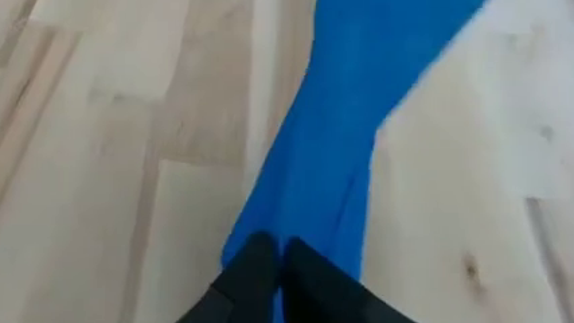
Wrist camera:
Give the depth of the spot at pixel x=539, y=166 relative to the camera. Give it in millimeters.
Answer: ~307mm.
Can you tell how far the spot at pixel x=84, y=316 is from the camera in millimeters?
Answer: ~166mm.
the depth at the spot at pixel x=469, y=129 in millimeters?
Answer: ~304mm.
